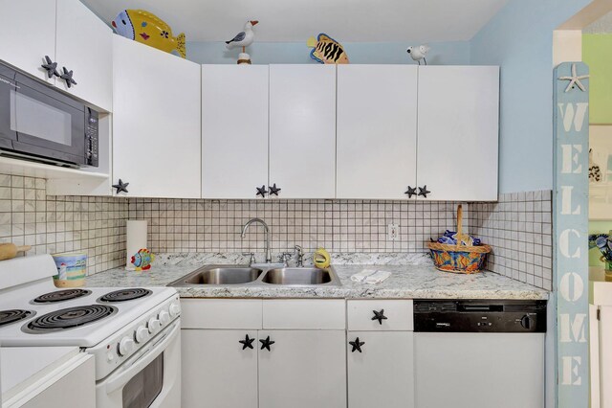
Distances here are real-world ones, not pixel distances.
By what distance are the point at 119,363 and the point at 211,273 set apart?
102 centimetres

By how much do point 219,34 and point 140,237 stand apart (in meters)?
1.45

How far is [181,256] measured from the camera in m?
2.17

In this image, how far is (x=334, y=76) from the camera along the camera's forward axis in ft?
6.13

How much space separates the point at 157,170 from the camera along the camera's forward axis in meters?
1.74

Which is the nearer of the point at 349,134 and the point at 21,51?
the point at 21,51

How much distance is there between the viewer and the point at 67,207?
169 cm

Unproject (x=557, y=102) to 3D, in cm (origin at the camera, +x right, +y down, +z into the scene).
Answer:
(116, -46, 143)

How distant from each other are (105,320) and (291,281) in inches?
45.3

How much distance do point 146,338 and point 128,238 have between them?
98cm

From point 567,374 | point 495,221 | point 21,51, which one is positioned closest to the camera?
point 21,51

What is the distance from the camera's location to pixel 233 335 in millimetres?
1574

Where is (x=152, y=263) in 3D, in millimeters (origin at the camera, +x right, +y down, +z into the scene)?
(-1062, 413, 2143)

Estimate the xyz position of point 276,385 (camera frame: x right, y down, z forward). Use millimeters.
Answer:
(-147, 911, 1557)

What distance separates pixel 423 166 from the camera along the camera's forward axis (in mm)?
1871

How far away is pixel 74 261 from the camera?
1553mm

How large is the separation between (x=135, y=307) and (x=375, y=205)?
1571 millimetres

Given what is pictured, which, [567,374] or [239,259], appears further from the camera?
[239,259]

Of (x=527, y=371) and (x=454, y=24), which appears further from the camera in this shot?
(x=454, y=24)

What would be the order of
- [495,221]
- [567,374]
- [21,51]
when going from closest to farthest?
[21,51]
[567,374]
[495,221]

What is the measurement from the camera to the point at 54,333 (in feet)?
3.18

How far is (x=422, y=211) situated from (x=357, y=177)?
64cm

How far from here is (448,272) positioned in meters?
1.92
